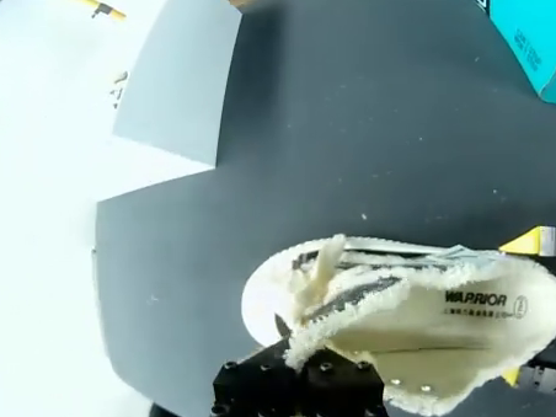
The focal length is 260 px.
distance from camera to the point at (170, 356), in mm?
323 mm
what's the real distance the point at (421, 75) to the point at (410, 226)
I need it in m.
0.153 m
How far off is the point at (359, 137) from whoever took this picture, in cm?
22.8 cm
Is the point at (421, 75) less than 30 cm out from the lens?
yes
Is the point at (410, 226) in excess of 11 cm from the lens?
yes
